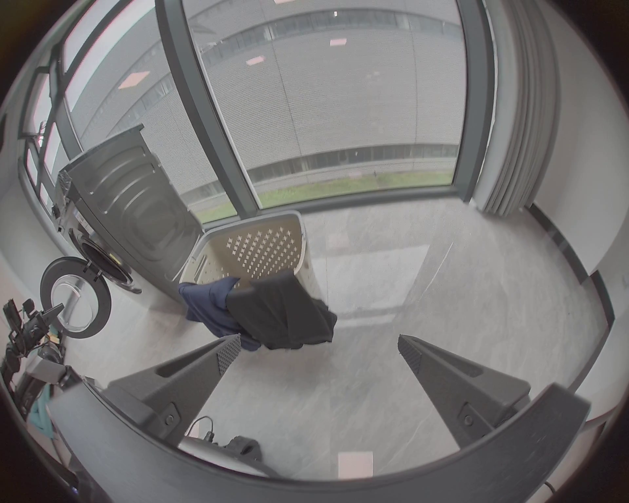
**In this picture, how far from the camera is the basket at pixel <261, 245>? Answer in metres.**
0.608 m

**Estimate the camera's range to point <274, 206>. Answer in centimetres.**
117.3 cm

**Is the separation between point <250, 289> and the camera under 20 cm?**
nope

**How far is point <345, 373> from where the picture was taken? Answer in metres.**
0.477 m

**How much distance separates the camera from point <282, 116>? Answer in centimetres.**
75.0 cm

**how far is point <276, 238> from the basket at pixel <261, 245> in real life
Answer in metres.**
0.073 m

